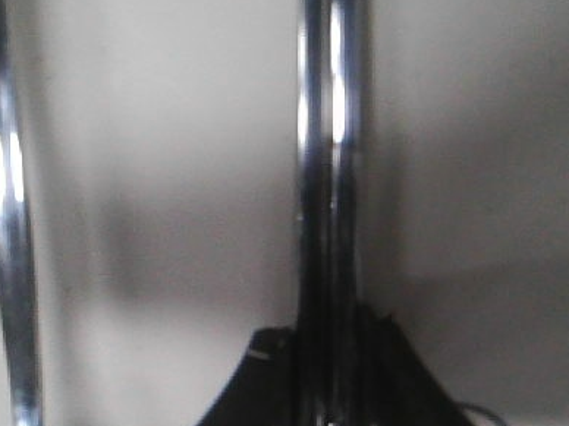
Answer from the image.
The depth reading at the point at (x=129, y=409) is 13.7 centimetres.
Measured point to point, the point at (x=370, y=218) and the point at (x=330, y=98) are 2.1 centimetres apart.
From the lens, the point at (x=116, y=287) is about 12.8 centimetres away.
